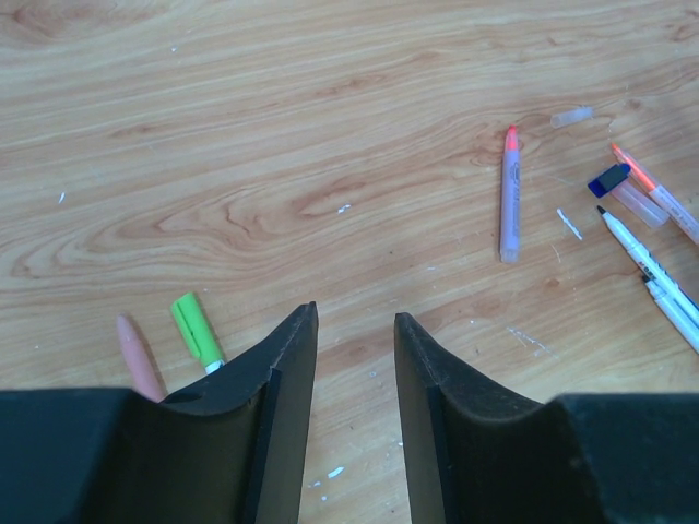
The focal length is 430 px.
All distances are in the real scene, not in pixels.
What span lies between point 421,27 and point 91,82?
240 mm

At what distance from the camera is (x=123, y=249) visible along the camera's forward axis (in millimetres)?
242

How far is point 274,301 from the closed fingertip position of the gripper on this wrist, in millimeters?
106

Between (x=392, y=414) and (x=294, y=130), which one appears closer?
(x=392, y=414)

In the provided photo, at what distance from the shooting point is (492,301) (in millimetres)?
265

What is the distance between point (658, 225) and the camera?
294 millimetres

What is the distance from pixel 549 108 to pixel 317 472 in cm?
30.1

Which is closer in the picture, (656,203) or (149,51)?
(149,51)

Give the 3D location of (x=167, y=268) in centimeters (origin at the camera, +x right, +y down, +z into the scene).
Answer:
(-10.7, 0.1, 24.2)

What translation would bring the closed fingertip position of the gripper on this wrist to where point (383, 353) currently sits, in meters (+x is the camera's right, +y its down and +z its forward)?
(0.017, 0.031, 0.095)

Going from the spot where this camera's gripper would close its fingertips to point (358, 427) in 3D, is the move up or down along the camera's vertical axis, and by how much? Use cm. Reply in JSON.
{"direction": "down", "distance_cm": 6.9}

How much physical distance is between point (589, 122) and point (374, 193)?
0.612 ft

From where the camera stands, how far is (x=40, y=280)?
22.9cm

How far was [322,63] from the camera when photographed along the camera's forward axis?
30.5 cm

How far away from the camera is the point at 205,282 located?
243 mm

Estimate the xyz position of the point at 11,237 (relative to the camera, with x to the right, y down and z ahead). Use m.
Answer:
(-0.192, -0.016, 0.234)

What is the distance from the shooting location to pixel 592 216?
0.975 feet

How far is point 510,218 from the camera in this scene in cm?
27.5

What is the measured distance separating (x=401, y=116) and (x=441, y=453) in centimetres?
27.6

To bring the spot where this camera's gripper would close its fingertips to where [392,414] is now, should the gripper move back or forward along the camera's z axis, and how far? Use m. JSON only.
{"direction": "forward", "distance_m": 0.085}

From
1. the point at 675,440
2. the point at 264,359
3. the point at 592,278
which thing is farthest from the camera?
the point at 592,278

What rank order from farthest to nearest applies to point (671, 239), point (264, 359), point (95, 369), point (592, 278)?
point (671, 239)
point (592, 278)
point (95, 369)
point (264, 359)

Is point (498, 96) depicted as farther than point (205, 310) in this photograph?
Yes

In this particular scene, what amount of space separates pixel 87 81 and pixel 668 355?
1.361 ft

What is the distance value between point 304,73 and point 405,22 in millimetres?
98

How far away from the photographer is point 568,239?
288mm

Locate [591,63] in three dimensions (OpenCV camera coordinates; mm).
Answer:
(193, -166, 347)
